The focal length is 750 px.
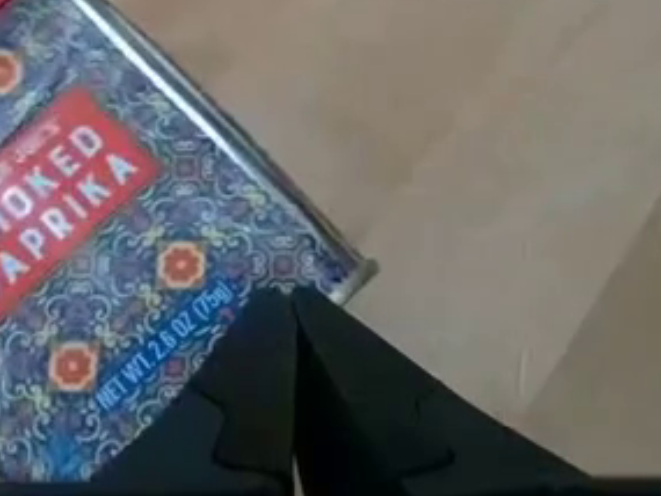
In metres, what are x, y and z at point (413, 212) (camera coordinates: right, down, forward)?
(0.016, -0.008, 0.159)

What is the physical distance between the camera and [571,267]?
16.2 centimetres

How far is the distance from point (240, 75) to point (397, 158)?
3.7cm

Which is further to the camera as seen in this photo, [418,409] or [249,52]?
[249,52]

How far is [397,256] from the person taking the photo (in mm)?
157

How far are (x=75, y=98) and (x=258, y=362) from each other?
0.054 meters

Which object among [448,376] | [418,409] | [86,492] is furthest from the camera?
[448,376]

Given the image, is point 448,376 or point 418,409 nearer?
point 418,409

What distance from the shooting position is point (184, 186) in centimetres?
10.9

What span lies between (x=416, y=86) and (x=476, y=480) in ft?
0.379

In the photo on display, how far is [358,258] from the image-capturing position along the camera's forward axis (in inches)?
4.50

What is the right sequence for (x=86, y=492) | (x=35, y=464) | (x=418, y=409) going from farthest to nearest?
(x=35, y=464), (x=418, y=409), (x=86, y=492)

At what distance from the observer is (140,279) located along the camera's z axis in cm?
10.6

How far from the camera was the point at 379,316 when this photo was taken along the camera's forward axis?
15.4 cm

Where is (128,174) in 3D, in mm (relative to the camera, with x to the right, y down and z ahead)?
(-30, -11, 108)

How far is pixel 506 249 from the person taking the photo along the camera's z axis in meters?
0.161

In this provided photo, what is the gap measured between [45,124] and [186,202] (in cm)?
2.4

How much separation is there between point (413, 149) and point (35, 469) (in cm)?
9.8

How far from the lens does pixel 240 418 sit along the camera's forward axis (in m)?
0.067

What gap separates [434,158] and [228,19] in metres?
0.053

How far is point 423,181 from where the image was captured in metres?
0.160

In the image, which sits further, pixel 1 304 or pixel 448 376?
pixel 448 376

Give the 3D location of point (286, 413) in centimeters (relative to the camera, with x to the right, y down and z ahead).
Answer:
(-0.4, 1.5, 7.0)
